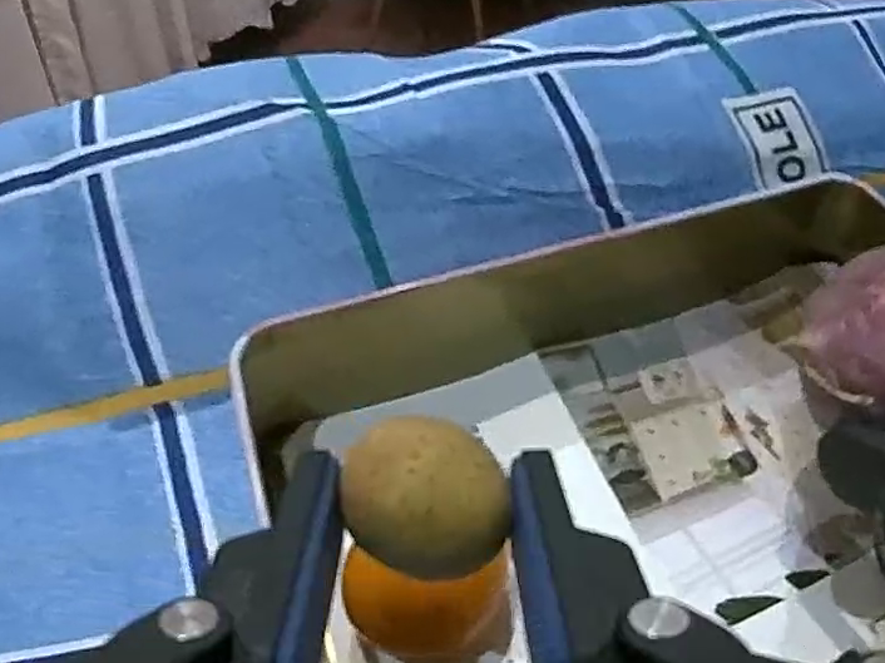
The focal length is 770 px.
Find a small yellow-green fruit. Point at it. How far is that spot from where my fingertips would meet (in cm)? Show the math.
Where the fingertips would meet: pixel (424, 482), depth: about 13.1 cm
Small yellow-green fruit: pixel (421, 485), depth: about 10.7 cm
Ahead = object depth - fingertip depth = 10.7 - 13.1 = -2.4 cm
Right of the fingertips: about 0.0 cm
Down from the fingertips: about -0.6 cm
Total distance = sqrt(ahead^2 + right^2 + down^2) = sqrt((-2.4)^2 + 0.0^2 + (-0.6)^2) = 2.5 cm
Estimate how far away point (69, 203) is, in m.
0.224
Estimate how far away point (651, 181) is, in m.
0.245
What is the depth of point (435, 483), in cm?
10.8
